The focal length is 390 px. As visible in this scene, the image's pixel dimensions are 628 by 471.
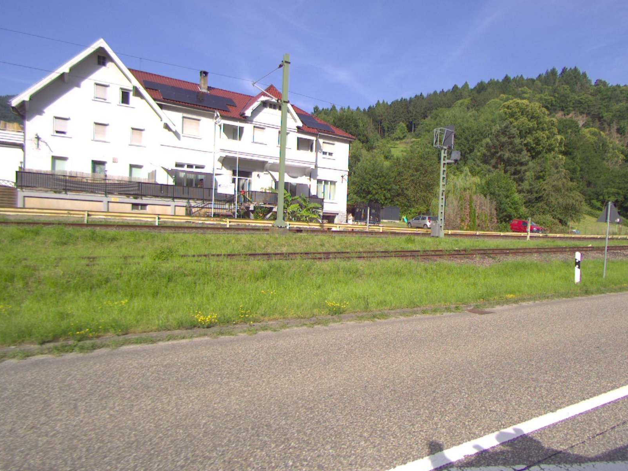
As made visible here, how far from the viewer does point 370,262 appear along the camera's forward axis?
11.5m

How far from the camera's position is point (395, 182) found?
195ft

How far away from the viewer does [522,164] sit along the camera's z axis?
69069 mm

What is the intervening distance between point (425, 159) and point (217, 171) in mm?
38296

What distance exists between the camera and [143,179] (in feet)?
89.5

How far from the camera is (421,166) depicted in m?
59.4

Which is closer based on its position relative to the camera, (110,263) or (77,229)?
(110,263)

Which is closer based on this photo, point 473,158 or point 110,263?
point 110,263

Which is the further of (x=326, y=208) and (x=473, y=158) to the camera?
(x=473, y=158)

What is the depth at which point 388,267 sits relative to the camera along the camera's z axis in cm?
1139

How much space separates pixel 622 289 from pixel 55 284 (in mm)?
14680

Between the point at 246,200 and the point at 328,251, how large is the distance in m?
21.8

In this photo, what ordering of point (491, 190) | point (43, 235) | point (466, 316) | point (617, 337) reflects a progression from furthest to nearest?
1. point (491, 190)
2. point (43, 235)
3. point (466, 316)
4. point (617, 337)

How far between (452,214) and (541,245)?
748 inches

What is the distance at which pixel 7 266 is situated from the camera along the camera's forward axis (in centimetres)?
771

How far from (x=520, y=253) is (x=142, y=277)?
15.0 m

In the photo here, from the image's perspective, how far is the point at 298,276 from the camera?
376 inches

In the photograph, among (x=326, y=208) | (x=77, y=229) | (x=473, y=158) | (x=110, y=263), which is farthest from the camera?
(x=473, y=158)

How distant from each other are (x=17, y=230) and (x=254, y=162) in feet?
76.8

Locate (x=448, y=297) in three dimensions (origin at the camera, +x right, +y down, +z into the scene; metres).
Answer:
(2.98, 1.31, 8.43)

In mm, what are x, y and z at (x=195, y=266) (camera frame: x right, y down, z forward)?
(-2697, 693, 8984)

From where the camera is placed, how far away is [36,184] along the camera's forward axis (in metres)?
24.3

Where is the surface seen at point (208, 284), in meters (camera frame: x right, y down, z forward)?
(-2.25, 1.00, 8.40)
